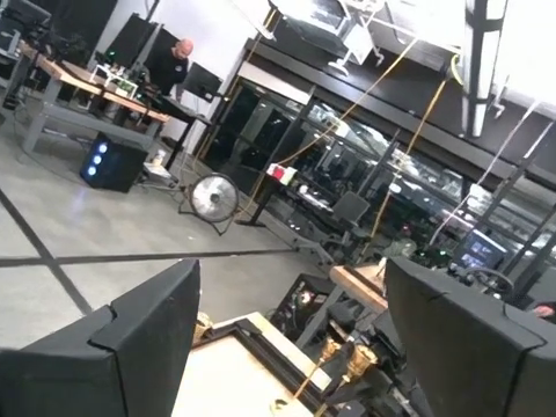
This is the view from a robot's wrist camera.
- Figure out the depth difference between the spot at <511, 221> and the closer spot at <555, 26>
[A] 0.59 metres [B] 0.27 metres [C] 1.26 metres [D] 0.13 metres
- [C]
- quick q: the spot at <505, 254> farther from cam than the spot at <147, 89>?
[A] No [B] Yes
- [A]
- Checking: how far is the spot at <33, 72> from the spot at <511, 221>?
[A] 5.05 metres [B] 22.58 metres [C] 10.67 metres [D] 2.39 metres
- [A]
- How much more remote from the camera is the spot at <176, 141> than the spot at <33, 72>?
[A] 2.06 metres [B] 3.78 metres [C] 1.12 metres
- [A]
